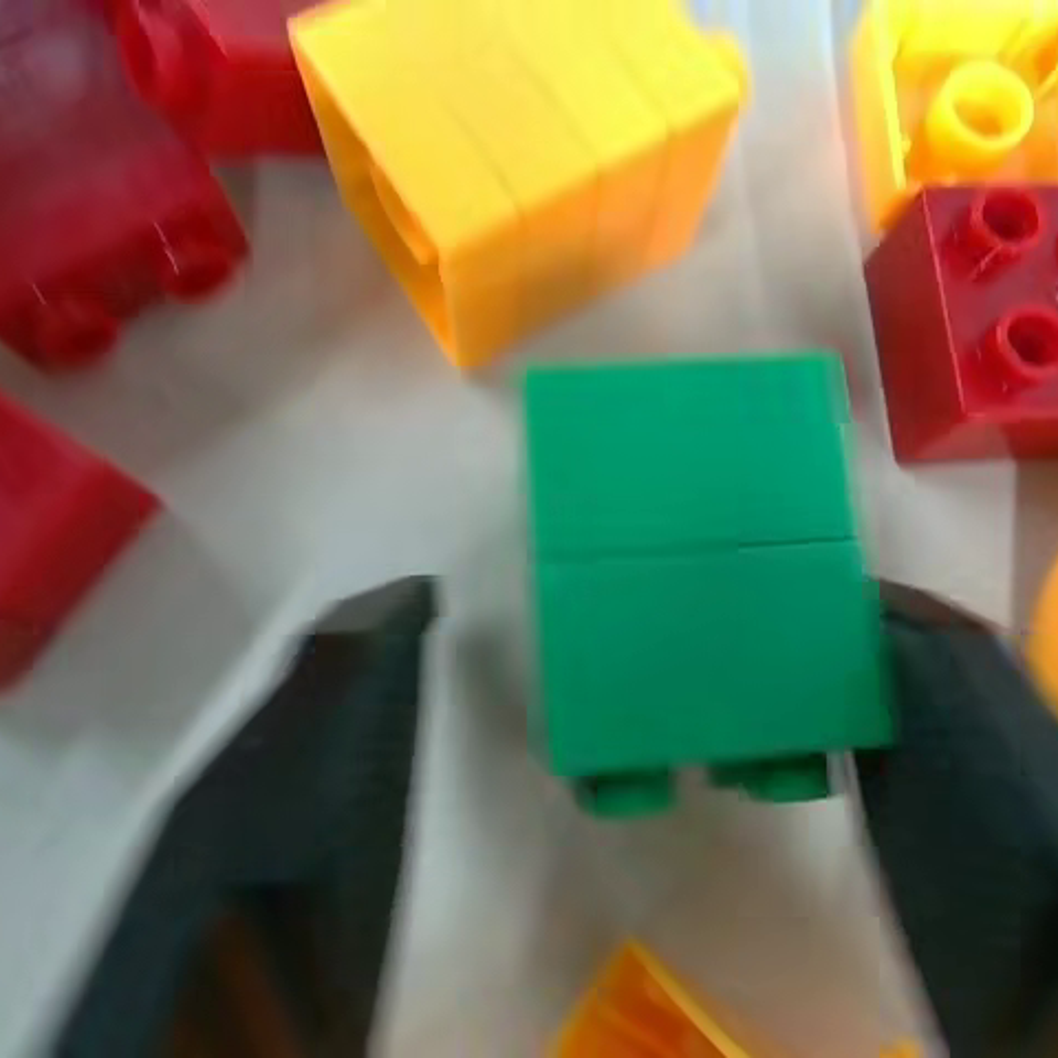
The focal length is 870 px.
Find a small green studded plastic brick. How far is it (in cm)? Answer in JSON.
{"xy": [708, 596], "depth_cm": 8.2}
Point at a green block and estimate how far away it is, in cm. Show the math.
Location: (677, 452)
Edge pixels: (530, 464), (845, 448)
Apparent size = √((845 − 530)² + (464 − 448)²) = 315 px
Actual size ≈ 3.2 cm
Distance from the camera = focal length × actual size ÷ apparent size = 870 × 3.2 ÷ 315 = 8.8 cm
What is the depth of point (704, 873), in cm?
10.1
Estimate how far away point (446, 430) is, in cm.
11.2
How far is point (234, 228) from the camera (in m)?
0.108
